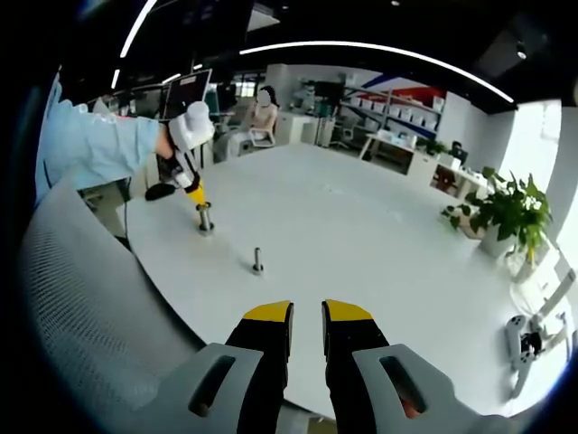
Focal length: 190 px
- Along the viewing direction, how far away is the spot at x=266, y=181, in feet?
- Depth: 2.2 feet.
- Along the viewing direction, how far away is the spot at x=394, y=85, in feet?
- Depth: 13.2 feet.
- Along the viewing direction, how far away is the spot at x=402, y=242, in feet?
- Depth: 1.5 feet.
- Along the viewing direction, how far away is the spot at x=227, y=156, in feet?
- Depth: 7.2 feet.
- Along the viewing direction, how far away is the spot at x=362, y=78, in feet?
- Depth: 14.3 feet.
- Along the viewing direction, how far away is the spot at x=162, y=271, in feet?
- Depth: 0.9 feet.
